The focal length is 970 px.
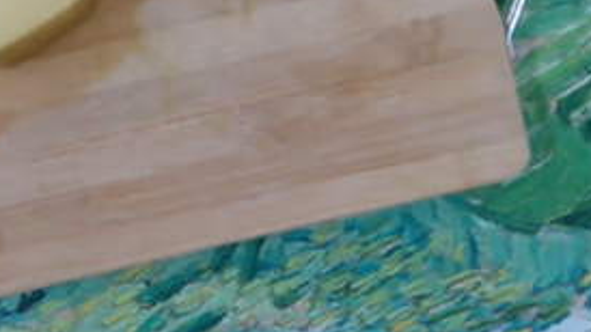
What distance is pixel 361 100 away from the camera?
43.1 centimetres

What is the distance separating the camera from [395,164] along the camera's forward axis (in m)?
0.434

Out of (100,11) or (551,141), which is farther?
(551,141)

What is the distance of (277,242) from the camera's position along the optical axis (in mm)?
443

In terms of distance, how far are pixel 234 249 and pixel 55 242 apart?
0.081 metres

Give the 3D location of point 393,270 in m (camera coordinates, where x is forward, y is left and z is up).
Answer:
(0.451, -0.044, -0.047)

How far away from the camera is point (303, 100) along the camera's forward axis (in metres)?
0.428

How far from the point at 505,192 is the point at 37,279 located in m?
0.213

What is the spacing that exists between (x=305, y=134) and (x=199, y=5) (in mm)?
73

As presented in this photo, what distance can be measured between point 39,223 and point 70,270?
0.025 m

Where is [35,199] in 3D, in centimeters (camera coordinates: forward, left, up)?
(41.2, 11.2, -1.5)

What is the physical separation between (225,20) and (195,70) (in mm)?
25

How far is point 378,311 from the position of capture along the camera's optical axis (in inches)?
17.71

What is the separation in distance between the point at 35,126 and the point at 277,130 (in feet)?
0.345

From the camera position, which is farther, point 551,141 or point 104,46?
point 551,141

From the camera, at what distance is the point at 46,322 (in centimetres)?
42.9

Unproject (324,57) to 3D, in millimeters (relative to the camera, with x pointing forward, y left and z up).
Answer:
(428, -12, 47)

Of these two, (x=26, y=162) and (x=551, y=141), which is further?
(x=551, y=141)

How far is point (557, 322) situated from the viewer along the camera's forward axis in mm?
461

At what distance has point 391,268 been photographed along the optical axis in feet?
1.478

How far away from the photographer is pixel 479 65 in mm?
438
